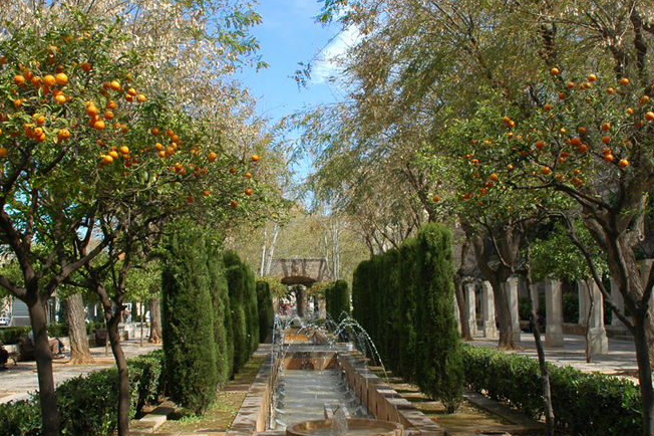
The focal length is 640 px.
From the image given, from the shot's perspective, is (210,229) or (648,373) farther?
(210,229)

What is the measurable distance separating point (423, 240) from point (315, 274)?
23.7 m

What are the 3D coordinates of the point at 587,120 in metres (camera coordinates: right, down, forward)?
(2.21, -0.83, 5.57)

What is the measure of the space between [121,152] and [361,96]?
10.3m

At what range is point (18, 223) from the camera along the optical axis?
5.23 metres

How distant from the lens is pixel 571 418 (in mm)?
7065

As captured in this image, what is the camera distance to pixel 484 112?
6722 mm

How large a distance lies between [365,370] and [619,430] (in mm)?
7319

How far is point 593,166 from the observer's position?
6124 mm

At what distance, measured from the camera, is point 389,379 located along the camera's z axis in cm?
1314

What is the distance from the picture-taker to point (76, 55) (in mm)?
4363

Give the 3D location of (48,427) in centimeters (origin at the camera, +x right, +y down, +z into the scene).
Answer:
(-193, 145, 428)

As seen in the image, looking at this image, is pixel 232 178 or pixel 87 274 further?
pixel 87 274

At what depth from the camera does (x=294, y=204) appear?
6864 mm

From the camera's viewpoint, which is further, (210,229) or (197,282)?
(197,282)

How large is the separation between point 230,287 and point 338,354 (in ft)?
12.8

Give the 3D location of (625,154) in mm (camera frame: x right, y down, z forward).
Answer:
(2820, -598, 6197)

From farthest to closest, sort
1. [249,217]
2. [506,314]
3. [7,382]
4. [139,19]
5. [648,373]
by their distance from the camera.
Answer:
[506,314]
[7,382]
[139,19]
[249,217]
[648,373]

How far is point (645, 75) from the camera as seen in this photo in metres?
8.15

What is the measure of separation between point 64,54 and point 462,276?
2447 centimetres

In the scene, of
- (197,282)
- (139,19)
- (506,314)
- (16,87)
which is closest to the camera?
(16,87)

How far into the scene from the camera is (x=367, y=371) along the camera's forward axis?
13.0m

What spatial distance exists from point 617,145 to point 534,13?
4185 millimetres
